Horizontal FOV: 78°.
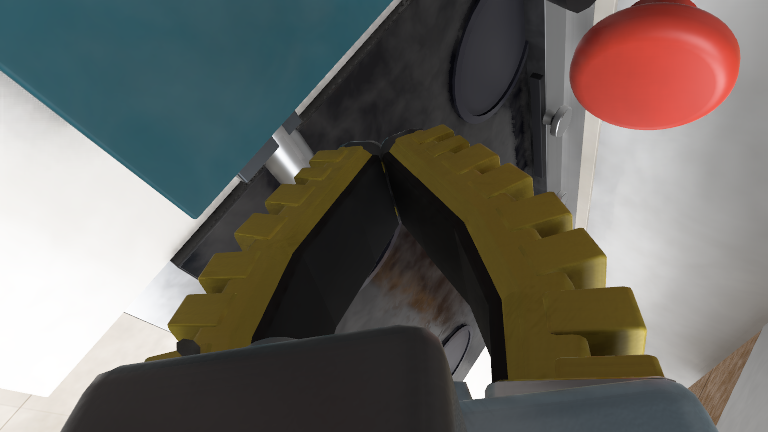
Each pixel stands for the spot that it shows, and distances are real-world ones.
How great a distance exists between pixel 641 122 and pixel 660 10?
0.03 metres

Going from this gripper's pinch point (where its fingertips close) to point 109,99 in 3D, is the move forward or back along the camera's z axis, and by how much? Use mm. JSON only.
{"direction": "forward", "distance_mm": 37}

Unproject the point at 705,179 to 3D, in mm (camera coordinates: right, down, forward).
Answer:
(864, -98, 1269)

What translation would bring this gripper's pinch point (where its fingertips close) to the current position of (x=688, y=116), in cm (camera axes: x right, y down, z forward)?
(7.2, -1.4, -2.7)

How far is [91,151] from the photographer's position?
327 mm

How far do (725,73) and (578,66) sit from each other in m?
0.03

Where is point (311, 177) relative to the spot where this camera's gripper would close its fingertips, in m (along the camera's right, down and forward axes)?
(-0.021, 0.000, -0.018)

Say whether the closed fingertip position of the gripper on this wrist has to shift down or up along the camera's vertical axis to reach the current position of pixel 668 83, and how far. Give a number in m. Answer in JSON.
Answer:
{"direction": "up", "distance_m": 0.020}

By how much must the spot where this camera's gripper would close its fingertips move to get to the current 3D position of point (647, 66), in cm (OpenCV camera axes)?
(5.8, -2.4, -3.4)

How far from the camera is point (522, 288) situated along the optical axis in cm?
7.8

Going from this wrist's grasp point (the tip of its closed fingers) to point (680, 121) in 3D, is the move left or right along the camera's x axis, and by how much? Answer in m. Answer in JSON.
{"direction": "right", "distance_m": 0.072}

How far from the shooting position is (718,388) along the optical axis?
1.41 metres

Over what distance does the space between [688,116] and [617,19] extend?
3.1 cm

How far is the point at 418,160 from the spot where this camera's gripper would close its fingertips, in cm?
2.5

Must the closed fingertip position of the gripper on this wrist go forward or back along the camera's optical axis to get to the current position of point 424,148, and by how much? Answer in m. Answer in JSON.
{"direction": "back", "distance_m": 0.020}

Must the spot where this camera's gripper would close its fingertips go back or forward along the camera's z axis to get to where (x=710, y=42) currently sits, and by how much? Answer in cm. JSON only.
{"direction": "back", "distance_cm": 4.4}

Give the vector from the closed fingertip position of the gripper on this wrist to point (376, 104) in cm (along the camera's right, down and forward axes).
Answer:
(-1.1, -11.3, 38.1)

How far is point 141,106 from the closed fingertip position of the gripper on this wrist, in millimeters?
115

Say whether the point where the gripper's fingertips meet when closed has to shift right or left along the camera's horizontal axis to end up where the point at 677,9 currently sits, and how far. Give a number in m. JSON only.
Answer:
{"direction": "right", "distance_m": 0.060}

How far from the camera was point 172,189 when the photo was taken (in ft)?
0.71
